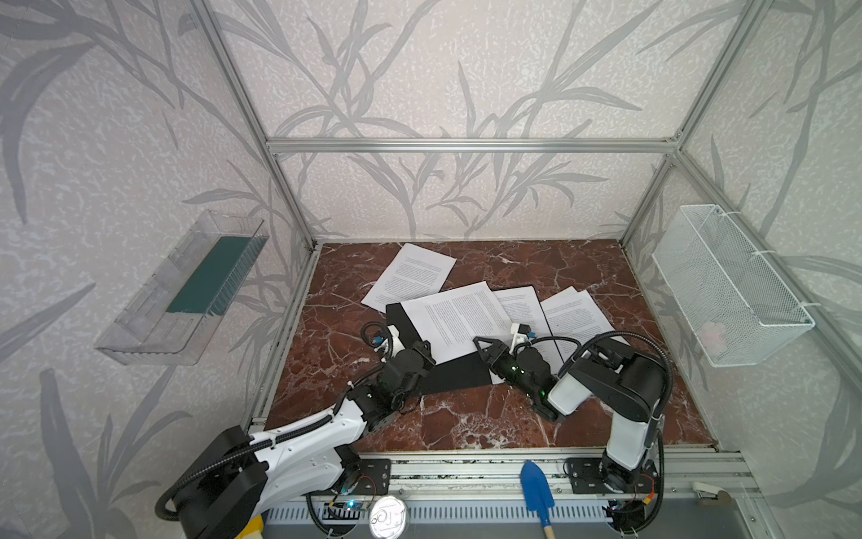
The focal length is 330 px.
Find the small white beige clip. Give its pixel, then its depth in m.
(701, 490), 0.722 m
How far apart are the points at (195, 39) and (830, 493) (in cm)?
155.7
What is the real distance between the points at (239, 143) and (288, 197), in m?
0.227
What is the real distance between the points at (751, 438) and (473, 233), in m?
0.949
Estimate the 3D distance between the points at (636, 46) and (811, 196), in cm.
49.6
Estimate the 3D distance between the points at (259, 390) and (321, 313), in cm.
26.7
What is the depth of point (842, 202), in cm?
58.5
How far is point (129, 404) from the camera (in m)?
0.587
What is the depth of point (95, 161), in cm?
52.5
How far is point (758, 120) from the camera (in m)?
0.742
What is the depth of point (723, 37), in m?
0.778
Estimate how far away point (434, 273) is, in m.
1.144
